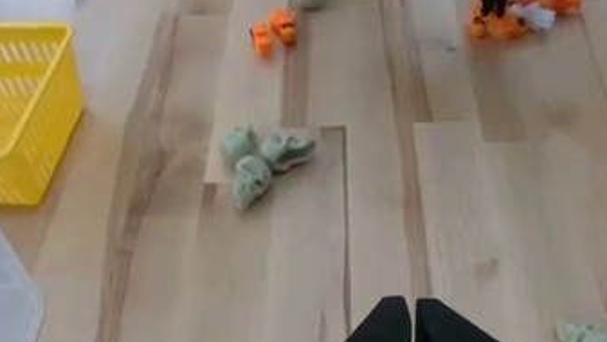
### what depth is the orange trinket near column 508, row 20 at
[centimetres]
42.7 cm

### what depth is the spot at column 184, row 299 at
[centimetres]
31.3 cm

### what depth is the spot at column 9, row 191 at
[centimetres]
34.9 cm

### what depth is the spot at column 449, row 269 at
[centimetres]
30.7 cm

### what depth is the spot at column 548, row 247 at
[centimetres]
30.8 cm

